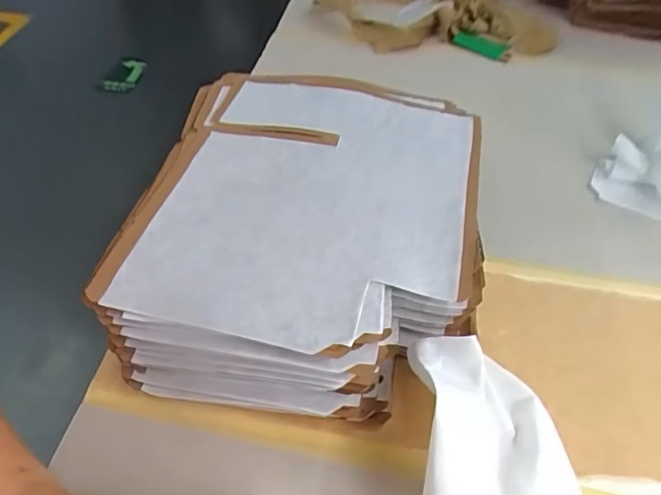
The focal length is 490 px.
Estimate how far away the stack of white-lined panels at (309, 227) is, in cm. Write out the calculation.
Edge pixels: (88, 282), (484, 282)
Real size ≈ 27.7 cm
Apparent size = 484 − 88 = 396 px
Depth = focal length × real size / apparent size = 490 × 27.7 / 396 = 34.3 cm
